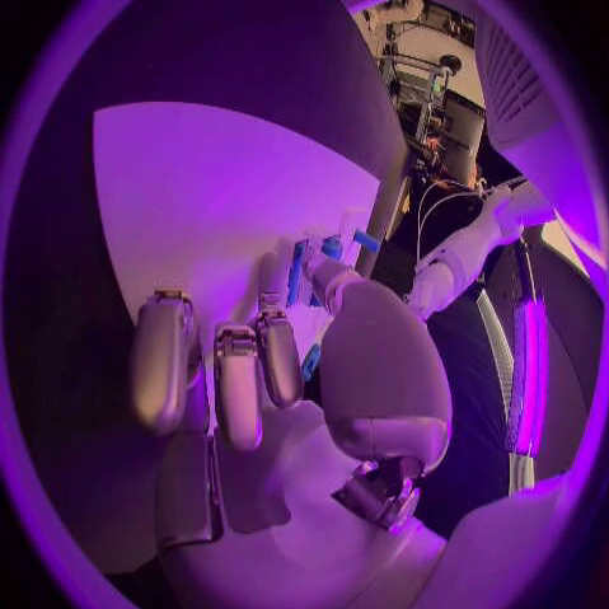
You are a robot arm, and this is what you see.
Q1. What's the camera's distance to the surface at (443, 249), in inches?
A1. About 14.2 in.

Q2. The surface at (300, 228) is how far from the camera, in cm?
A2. About 14.2 cm.

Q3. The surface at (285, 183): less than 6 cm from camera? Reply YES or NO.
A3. NO.

